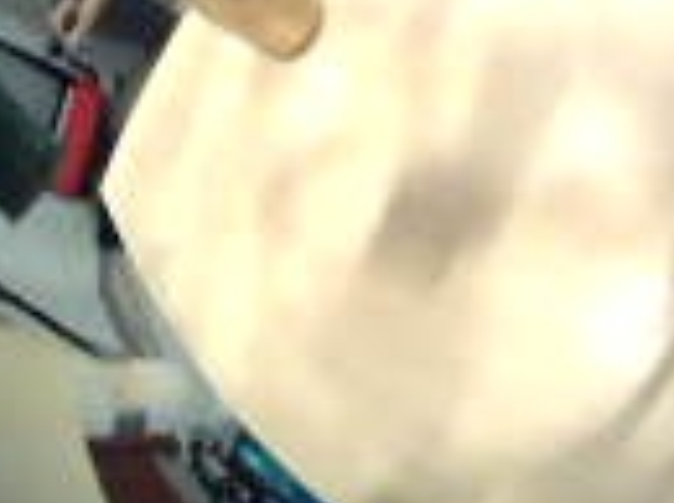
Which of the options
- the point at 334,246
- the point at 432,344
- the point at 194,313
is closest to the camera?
the point at 432,344

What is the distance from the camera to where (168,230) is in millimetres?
579

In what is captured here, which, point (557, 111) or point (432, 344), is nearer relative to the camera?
point (557, 111)

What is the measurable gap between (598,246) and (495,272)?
0.263 feet

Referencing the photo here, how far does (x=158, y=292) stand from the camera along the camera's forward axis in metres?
0.589

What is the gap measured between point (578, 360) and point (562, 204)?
0.380 ft

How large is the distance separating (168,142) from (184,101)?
2.65 inches

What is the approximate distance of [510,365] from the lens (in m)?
0.296

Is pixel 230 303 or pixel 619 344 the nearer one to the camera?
pixel 619 344

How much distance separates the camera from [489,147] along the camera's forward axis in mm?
297

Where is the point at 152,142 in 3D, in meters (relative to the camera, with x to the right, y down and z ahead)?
(-0.305, -0.145, 0.636)

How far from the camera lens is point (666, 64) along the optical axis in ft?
0.656

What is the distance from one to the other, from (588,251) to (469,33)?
0.219m

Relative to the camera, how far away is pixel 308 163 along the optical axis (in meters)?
0.418

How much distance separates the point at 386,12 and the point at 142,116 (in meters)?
0.506

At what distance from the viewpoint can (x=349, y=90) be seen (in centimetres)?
38.9

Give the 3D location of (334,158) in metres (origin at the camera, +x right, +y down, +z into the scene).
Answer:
(-0.004, -0.090, 0.397)

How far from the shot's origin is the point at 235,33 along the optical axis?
39.6 centimetres

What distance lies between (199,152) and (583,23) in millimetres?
500

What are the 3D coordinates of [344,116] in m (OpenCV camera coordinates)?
(0.004, -0.132, 0.391)

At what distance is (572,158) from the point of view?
256 mm

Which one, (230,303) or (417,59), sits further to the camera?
(230,303)

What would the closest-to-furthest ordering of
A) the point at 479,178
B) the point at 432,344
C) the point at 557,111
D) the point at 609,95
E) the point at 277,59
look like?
the point at 609,95 < the point at 557,111 < the point at 479,178 < the point at 432,344 < the point at 277,59
